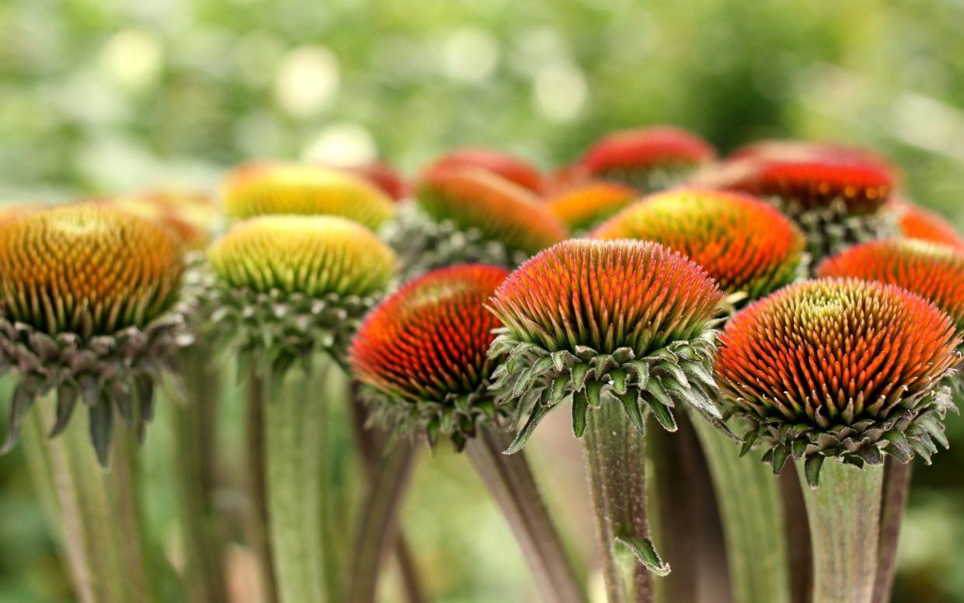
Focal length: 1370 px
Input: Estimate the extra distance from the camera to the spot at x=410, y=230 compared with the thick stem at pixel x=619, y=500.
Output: My estimate is 6.2 cm.
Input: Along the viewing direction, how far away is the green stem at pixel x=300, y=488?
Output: Estimated at 24.1 cm.
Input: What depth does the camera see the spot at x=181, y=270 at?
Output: It's roughly 23.0 cm from the lens.
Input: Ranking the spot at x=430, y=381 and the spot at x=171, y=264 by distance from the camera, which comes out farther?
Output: Probably the spot at x=171, y=264.
